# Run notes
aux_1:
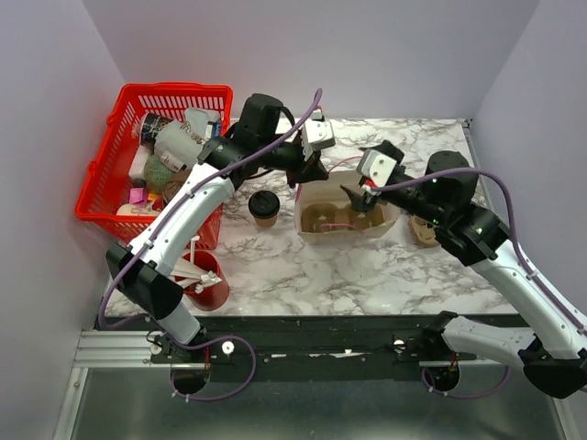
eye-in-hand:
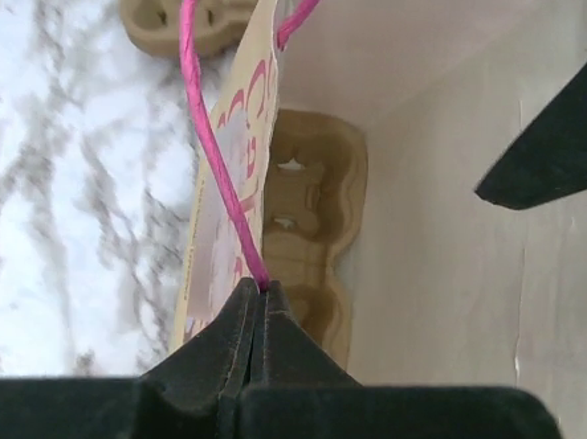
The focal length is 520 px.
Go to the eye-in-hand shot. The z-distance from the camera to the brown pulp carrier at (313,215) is 14.7 inches.
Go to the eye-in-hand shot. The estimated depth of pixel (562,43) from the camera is 8.2 inches.
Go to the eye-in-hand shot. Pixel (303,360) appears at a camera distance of 3.5 inches.
